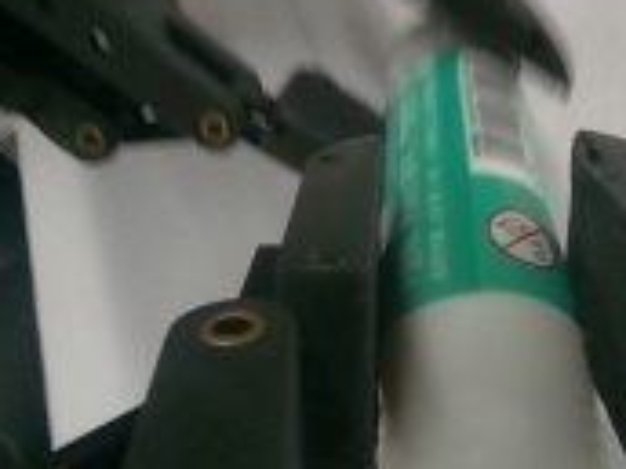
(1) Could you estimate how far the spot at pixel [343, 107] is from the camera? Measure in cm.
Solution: approx. 15.1 cm
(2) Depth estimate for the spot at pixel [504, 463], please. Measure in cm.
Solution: approx. 7.4 cm
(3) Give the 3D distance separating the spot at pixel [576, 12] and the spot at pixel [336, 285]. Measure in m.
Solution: approx. 0.139 m
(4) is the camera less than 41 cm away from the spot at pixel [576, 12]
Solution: yes
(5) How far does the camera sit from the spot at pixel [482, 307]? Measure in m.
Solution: approx. 0.082 m
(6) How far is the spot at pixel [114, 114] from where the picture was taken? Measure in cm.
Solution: approx. 13.9 cm
